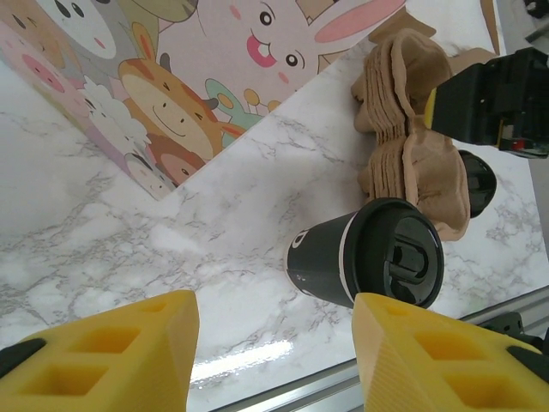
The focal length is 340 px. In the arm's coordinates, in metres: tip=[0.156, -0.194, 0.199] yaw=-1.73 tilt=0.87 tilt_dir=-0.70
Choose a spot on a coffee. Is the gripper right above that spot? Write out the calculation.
Coffee: pixel (369, 262)
Going straight down, the gripper lands at: (148, 286)
Gap right in the image ≈ 0.113 m
Gap up in the image ≈ 0.018 m
Image right, in the arm's axes = (cos(yaw), sin(yaw)) = (cos(-1.73), sin(-1.73)) = (-0.159, -0.987)
Image up, in the arm's axes = (-sin(yaw), cos(yaw)) = (0.987, -0.159)
Move = gap right × image right + gap up × image up = 0.113 × (-0.159, -0.987) + 0.018 × (0.987, -0.159) = (0.000, -0.114) m
Goal = tip + move = (0.156, -0.194) + (0.000, -0.114) = (0.156, -0.308) m
Distance to move = √(0.000² + (-0.114)²) = 0.114 m
Lined up (within 0.02 m)? 0.114 ≥ 0.02, so no
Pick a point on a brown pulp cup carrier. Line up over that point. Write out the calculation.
Brown pulp cup carrier: pixel (412, 154)
Going straight down, the gripper lands at: (148, 286)
Gap right in the image ≈ 0.228 m
Gap up in the image ≈ 0.127 m
Image right, in the arm's axes = (cos(yaw), sin(yaw)) = (cos(-1.73), sin(-1.73)) = (-0.159, -0.987)
Image up, in the arm's axes = (-sin(yaw), cos(yaw)) = (0.987, -0.159)
Move = gap right × image right + gap up × image up = 0.228 × (-0.159, -0.987) + 0.127 × (0.987, -0.159) = (0.089, -0.245) m
Goal = tip + move = (0.156, -0.194) + (0.089, -0.245) = (0.245, -0.439) m
Distance to move = √(0.089² + (-0.245)²) = 0.261 m
Already lined up (within 0.02 m)? 0.261 ≥ 0.02, so no
